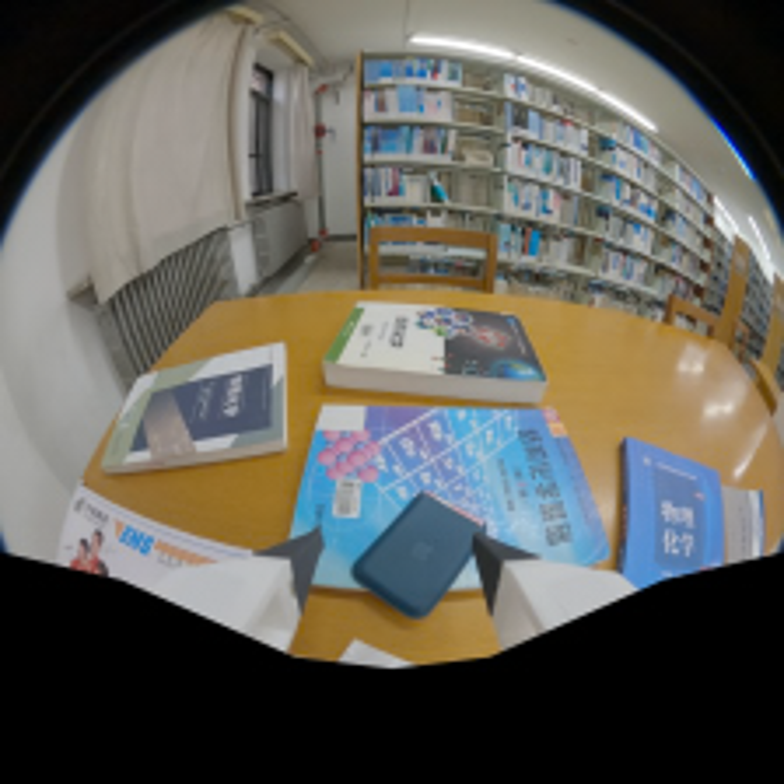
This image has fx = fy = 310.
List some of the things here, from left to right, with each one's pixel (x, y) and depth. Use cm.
- metal radiator: [138, 323], 99.0 cm
- thick white book: [229, 407], 30.5 cm
- wooden chair: [376, 236], 76.7 cm
- thick white book: [390, 348], 36.6 cm
- blue book: [390, 138], 142.6 cm
- blue book: [519, 474], 24.7 cm

